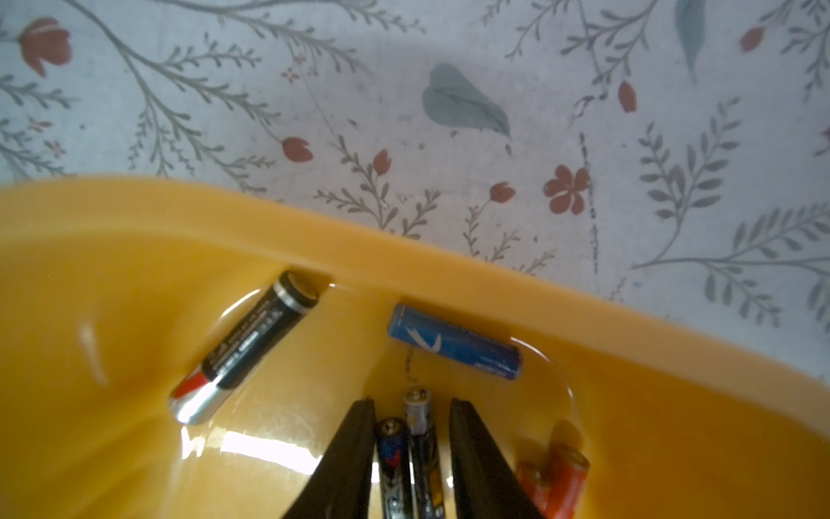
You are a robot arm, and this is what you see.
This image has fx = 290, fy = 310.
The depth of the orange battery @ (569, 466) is 9.8 cm.
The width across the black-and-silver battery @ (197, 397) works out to 1.2 cm.
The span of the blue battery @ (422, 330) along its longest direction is 4.3 cm.
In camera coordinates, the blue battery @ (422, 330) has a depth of 9.0 cm.
